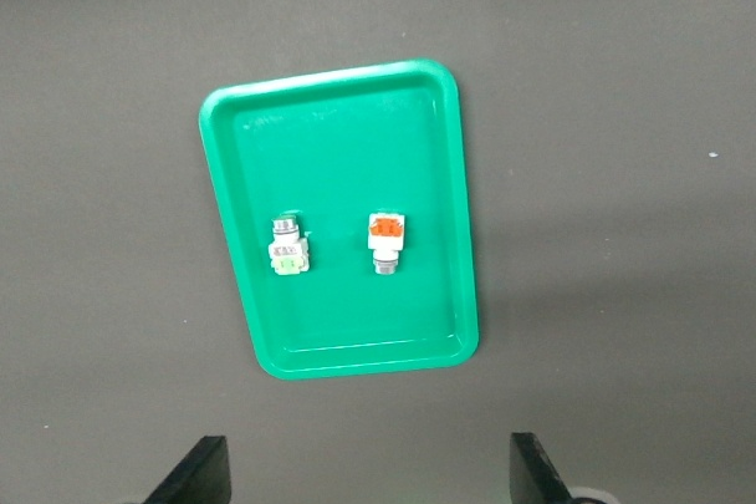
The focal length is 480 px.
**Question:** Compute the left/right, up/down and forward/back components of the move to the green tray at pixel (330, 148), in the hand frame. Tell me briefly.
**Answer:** 0.067 meters left, 0.176 meters up and 0.369 meters forward.

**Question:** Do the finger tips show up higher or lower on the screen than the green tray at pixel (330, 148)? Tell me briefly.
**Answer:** The finger tips are lower in the image.

